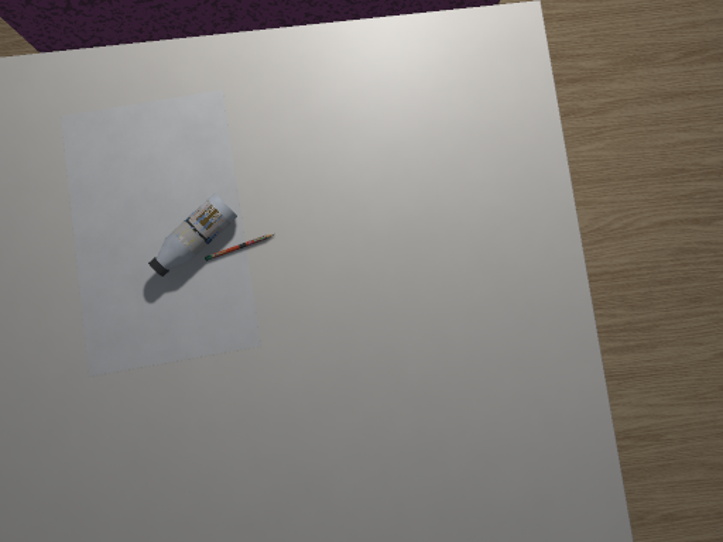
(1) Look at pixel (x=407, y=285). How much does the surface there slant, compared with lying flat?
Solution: 0 degrees.
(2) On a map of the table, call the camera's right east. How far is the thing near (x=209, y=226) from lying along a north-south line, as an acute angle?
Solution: 44 degrees.
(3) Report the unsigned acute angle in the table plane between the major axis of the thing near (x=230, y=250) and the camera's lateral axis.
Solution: 20 degrees.
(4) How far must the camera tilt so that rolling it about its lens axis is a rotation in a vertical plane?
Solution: 82 degrees.
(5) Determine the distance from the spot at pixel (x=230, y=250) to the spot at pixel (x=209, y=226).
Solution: 0.05 m.
